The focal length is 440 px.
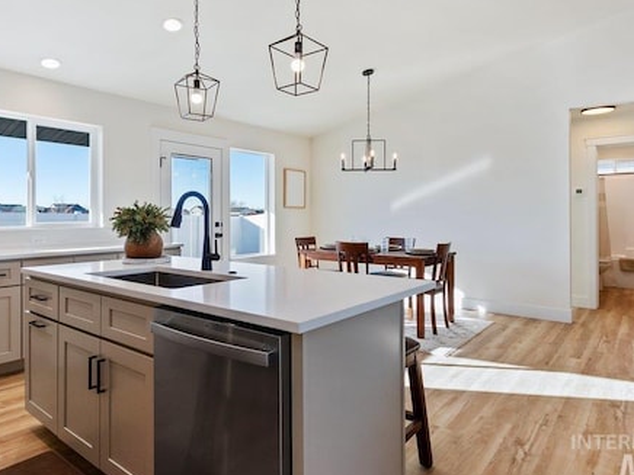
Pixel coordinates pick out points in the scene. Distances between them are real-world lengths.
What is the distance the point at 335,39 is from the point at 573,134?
136 inches

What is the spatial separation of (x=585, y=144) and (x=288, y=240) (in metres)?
4.02

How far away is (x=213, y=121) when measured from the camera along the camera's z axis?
212 inches

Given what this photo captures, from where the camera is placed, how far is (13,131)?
12.0ft

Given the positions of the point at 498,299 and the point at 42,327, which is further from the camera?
the point at 498,299

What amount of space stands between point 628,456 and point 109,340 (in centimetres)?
250

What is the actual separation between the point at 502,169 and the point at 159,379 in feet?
15.9

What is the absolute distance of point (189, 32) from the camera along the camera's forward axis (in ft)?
11.6

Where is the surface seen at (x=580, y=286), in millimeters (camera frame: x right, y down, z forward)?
(3245, 595, 5771)

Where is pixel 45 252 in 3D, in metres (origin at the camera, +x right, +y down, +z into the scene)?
(-2.11, 0.11, 3.30)

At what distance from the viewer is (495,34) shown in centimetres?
452

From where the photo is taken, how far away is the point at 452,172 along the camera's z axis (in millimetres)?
5722

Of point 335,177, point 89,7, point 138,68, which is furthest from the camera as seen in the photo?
point 335,177

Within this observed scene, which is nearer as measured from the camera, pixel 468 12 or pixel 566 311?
pixel 468 12

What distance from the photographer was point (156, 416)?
1.57 meters

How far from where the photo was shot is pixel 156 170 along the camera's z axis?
4.73m

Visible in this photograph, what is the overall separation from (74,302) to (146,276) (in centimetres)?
46

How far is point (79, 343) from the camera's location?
1.91m

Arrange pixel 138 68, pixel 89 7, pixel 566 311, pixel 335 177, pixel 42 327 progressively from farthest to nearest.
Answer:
pixel 335 177
pixel 566 311
pixel 138 68
pixel 89 7
pixel 42 327

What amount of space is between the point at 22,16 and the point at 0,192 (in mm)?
1504

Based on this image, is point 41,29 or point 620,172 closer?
point 41,29

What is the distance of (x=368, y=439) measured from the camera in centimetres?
149

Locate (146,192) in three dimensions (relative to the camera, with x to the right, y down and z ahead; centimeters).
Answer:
(-185, -49, 463)
